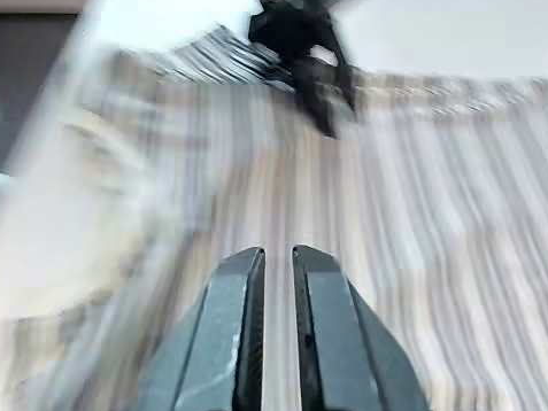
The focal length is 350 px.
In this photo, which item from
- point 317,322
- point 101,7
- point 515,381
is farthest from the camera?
point 101,7

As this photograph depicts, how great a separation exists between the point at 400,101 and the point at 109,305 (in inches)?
11.57

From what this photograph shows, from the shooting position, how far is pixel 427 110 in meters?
0.328

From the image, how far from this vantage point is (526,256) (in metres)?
0.242

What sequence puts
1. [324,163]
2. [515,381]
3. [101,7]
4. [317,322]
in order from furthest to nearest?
1. [101,7]
2. [324,163]
3. [515,381]
4. [317,322]

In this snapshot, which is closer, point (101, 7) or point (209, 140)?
point (209, 140)

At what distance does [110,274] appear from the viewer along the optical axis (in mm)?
226

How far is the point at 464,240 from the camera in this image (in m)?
0.249

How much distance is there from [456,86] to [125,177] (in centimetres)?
32.1

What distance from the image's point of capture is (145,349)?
0.197m

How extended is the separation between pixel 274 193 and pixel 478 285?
15.7 centimetres

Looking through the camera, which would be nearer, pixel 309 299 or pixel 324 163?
pixel 309 299

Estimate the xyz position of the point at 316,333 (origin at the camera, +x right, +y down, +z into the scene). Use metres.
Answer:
(0.008, 0.024, 0.063)

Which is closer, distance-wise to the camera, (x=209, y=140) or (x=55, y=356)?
(x=55, y=356)

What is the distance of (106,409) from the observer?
17.9 cm

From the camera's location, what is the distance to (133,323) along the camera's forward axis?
0.206m

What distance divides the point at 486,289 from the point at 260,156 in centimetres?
19.0

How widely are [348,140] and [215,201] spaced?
12.6 centimetres

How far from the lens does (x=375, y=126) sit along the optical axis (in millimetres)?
312

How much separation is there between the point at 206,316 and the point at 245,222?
18.4cm

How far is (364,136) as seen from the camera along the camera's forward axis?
1.003 ft

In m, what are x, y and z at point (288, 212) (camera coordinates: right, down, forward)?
(0.011, 0.006, 0.258)

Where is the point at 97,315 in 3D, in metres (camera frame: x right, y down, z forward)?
(-0.107, 0.067, 0.210)
